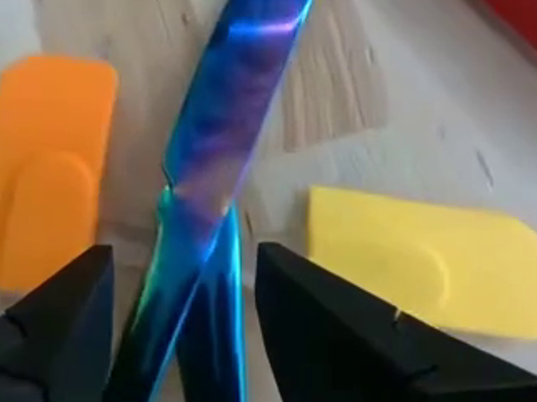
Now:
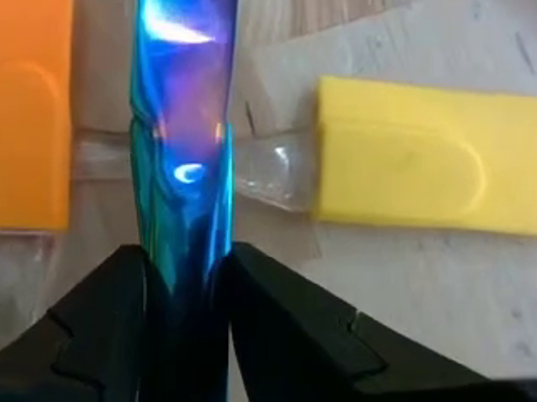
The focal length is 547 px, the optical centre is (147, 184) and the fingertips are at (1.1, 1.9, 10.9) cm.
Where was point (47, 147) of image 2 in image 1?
[77, 225]
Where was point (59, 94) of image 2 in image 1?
[92, 181]
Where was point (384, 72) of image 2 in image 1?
[364, 185]
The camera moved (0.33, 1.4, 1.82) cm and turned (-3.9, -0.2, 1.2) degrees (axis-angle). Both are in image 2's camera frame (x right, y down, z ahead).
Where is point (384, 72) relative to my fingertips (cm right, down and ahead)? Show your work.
Match in image 1: (364, 185)
Lens distortion: small
With the camera's turn undone = (364, 185) rotated by (3.9, 0.2, -1.2) degrees = (366, 143)
Shift in y = 143 - 72 = 71 px
Pixels from centre = 143 - 184 = -41 px
Depth = (focal length * move down - pixels from centre * move ahead) / shift = (547 * 1.4 - (-41) * 1.82) / 71 = (765.8 - (-74.62)) / 71 = 840.42 / 71 = 11.8 cm
Right of the camera = (x - centre x) * depth / focal length = (384 - 147) * 11.8 / 547 = 5.1 cm
Down from the camera = (y - centre y) * depth / focal length = (72 - 184) * 11.8 / 547 = -2.4 cm
Offset = (right, down, depth) - fingertips = (5.1, -2.4, 11.8) - (1.1, 1.9, 10.9) = (4.0, -4.3, 0.9) cm
Is that point where the fingertips would close? no
